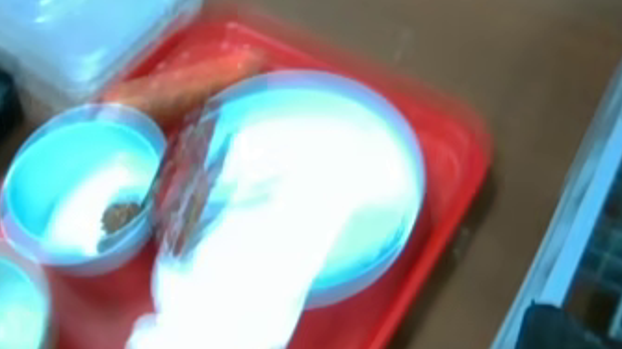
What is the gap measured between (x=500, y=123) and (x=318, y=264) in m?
0.208

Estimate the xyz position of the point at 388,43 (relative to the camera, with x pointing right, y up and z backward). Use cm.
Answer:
(6.8, 11.7, -53.8)

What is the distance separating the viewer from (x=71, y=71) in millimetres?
514

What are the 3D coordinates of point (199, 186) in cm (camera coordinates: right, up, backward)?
(-8.0, -0.8, -42.5)

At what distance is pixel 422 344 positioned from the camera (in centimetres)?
40.3

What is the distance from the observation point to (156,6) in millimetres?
559

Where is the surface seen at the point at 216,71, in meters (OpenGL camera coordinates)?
(-0.081, 0.088, -0.502)

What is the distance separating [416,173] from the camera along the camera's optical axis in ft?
1.458

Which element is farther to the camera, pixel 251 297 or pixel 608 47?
pixel 608 47

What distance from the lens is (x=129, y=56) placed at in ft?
1.740

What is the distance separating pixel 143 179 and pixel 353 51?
0.216 meters

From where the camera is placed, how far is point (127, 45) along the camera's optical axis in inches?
21.14

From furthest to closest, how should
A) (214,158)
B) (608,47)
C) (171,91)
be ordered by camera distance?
(608,47), (171,91), (214,158)

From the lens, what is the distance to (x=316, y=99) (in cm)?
48.8

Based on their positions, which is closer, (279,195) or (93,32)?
(279,195)

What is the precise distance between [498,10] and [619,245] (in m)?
0.240

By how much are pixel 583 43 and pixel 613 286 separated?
221mm

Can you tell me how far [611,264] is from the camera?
0.414m

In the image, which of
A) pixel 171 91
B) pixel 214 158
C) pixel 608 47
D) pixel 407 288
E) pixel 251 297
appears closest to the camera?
pixel 251 297

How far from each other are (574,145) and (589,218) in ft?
0.524

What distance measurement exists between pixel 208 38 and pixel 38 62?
15.8 centimetres

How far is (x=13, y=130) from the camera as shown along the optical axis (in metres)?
0.496
